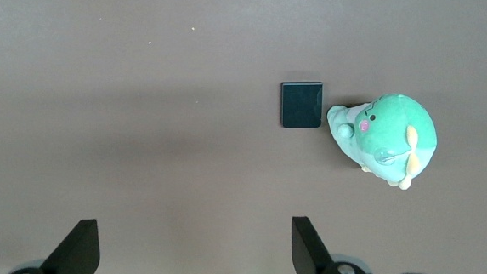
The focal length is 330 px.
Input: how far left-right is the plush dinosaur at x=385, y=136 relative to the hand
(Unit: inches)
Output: 9.3 right
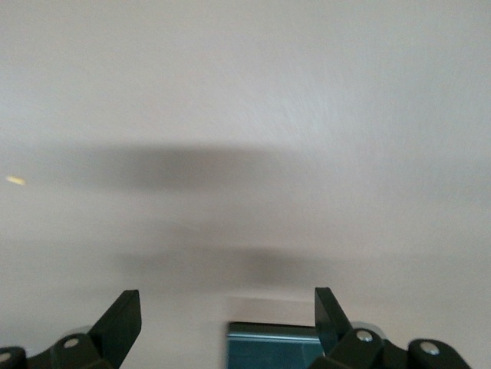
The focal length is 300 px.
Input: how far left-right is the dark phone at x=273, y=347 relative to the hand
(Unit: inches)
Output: 1.2 right
